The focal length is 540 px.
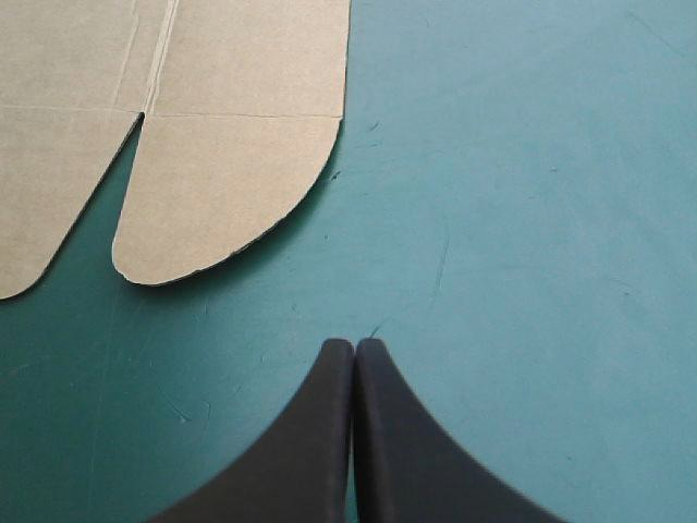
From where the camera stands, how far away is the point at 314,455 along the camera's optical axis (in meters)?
0.074

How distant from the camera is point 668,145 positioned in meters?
0.254

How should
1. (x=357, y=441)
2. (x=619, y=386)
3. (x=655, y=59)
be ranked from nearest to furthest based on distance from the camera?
(x=357, y=441) → (x=619, y=386) → (x=655, y=59)

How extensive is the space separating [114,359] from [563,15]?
0.278 meters

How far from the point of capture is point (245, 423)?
21.2 centimetres

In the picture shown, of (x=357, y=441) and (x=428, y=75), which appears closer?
(x=357, y=441)

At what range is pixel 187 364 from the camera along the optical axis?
0.222 meters

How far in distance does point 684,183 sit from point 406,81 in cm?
13.7

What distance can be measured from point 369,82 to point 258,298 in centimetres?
12.5

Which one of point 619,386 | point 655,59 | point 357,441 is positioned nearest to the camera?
point 357,441

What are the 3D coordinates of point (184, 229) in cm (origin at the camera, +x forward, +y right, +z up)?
(24.5, -7.4, 0.3)

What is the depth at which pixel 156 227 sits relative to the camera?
24.6cm

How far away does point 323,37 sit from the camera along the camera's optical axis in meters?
0.289

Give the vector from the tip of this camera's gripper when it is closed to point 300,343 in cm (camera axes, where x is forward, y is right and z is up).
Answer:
(10.1, -2.1, -1.3)

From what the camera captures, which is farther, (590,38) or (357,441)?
(590,38)

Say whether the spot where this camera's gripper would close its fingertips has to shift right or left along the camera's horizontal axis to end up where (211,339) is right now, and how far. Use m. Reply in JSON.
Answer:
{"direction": "left", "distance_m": 0.058}

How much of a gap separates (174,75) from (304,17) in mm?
76

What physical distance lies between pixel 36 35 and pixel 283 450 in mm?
309

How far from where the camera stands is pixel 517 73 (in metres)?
0.275

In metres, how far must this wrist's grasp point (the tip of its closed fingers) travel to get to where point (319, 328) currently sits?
0.104

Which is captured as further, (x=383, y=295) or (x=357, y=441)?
(x=383, y=295)

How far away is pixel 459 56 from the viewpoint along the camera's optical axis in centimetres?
28.1

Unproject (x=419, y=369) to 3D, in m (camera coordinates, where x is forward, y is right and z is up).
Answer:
(0.216, 0.029, -0.054)

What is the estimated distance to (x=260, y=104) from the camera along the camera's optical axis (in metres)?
0.272

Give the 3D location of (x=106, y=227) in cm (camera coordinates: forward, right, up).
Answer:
(24.8, -11.1, 0.4)

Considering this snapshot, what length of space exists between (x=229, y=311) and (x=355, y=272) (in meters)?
0.057

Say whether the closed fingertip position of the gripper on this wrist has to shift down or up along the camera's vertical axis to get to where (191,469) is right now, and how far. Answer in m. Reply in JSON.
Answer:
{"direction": "down", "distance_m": 0.056}
